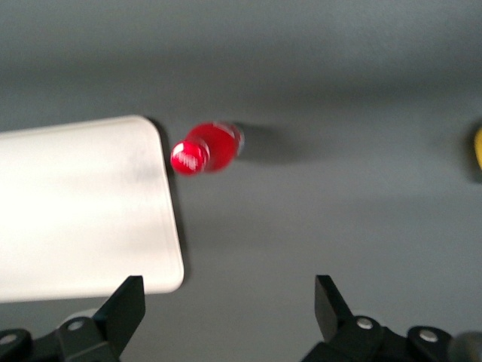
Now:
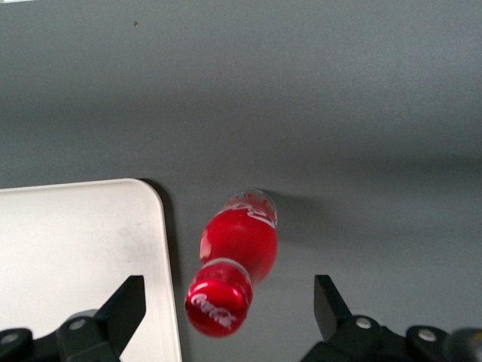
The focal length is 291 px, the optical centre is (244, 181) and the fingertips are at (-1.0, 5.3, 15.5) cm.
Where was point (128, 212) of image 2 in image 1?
[134, 143]
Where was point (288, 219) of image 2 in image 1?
[253, 143]
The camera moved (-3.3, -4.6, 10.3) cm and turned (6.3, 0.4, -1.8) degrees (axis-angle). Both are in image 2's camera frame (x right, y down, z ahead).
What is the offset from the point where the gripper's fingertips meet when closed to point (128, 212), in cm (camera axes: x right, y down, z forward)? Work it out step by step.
Same point in image 1: (134, 143)
Lens distortion: small
Corrected for the turn = (134, 143) rotated by (-6.3, -0.4, 1.8) degrees = (133, 172)
Disparity in y = 172 - 212 = -40 px
Pixels from centre = 172 - 181 = -9 px
Depth = (focal length · move down - pixels from centre · move ahead) / disparity = (291 · (-4.6) - (-9) · 10.3) / (-40) = (-1338.6 - (-92.7)) / (-40) = -1245.9 / (-40) = 31.1 cm
Right of the camera = (x - centre x) · depth / focal length = (128 - 244) · 31.1 / 291 = -12.4 cm
Down from the camera = (y - centre y) · depth / focal length = (212 - 181) · 31.1 / 291 = 3.3 cm
Offset = (right, down, depth) - fingertips = (-12.4, 3.3, 31.1) - (-1.0, 5.3, 15.5) = (-11.4, -2.0, 15.6) cm
Would closing now pinch that exact spot? no
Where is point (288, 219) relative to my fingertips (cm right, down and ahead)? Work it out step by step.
Same point in image 1: (253, 143)
Lens distortion: small
Corrected for the turn = (253, 143) rotated by (-6.3, -0.4, 1.8) degrees = (252, 175)
Disparity in y = 175 - 219 = -44 px
Pixels from centre = 175 - 181 = -6 px
Depth = (focal length · move down - pixels from centre · move ahead) / disparity = (291 · (-4.6) - (-6) · 10.3) / (-44) = (-1338.6 - (-61.8)) / (-44) = -1276.8 / (-44) = 29.0 cm
Right of the camera = (x - centre x) · depth / focal length = (288 - 244) · 29.0 / 291 = 4.4 cm
Down from the camera = (y - centre y) · depth / focal length = (219 - 181) · 29.0 / 291 = 3.8 cm
Offset = (right, down, depth) - fingertips = (4.4, 3.8, 29.0) - (-1.0, 5.3, 15.5) = (5.4, -1.5, 13.5) cm
Would closing now pinch that exact spot? no
